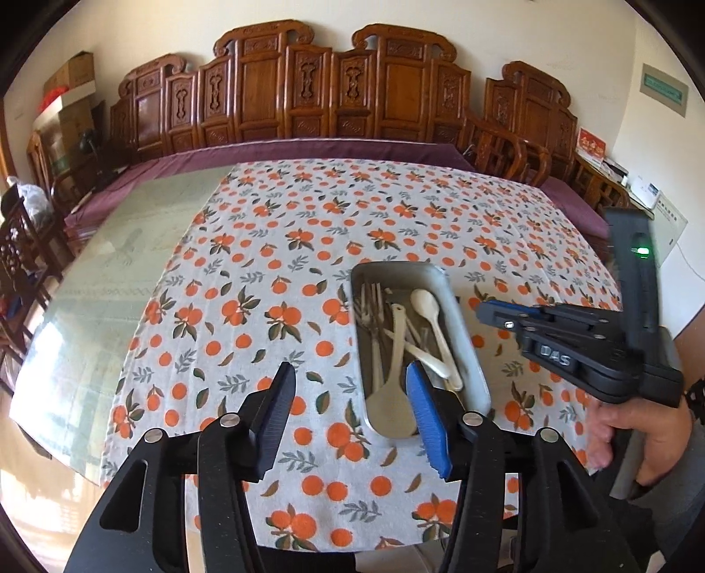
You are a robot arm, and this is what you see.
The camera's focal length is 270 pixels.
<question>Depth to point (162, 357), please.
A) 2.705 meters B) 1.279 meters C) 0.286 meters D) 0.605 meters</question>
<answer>C</answer>
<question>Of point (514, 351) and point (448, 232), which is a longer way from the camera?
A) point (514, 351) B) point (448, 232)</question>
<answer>B</answer>
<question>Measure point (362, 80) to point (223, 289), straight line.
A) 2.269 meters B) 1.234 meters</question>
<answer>B</answer>
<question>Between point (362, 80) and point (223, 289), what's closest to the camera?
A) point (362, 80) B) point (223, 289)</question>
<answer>B</answer>
